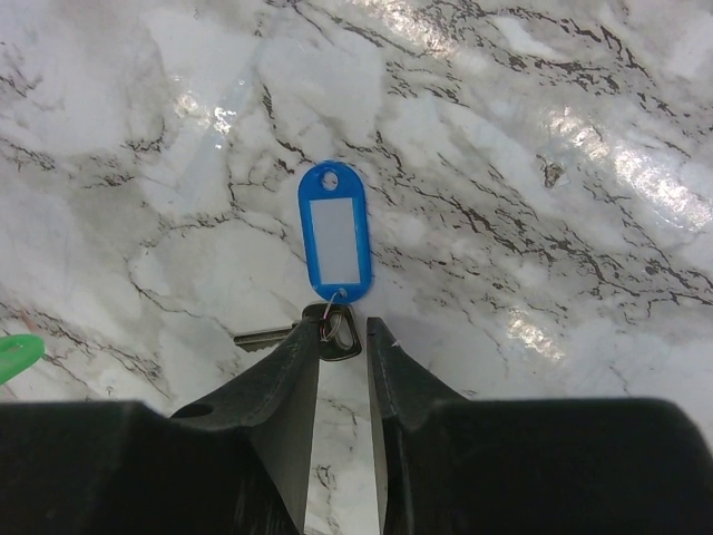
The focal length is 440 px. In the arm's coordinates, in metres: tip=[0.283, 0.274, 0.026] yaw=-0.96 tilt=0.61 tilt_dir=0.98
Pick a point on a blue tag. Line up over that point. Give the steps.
Blue tag: at (332, 200)
Where the gripper would land: (348, 317)
Error right in the image ≈ -0.005 m
Error up in the image ≈ 0.042 m
Image right, in the arm's axes = (cos(yaw), sin(yaw)) = (cos(-0.96), sin(-0.96)) = (0.574, -0.819)
Image up, in the arm's axes = (-sin(yaw), cos(yaw)) = (0.819, 0.574)
Move = error right · image right + error up · image up = -0.005 · (0.574, -0.819) + 0.042 · (0.819, 0.574) = (0.032, 0.028) m
Goal = tip + move = (0.283, 0.274) + (0.032, 0.028) = (0.315, 0.302) m
Length of the move = √(0.032² + 0.028²) = 0.043 m
Lined up before moving (within 0.02 m)? 0.043 ≥ 0.02, so no
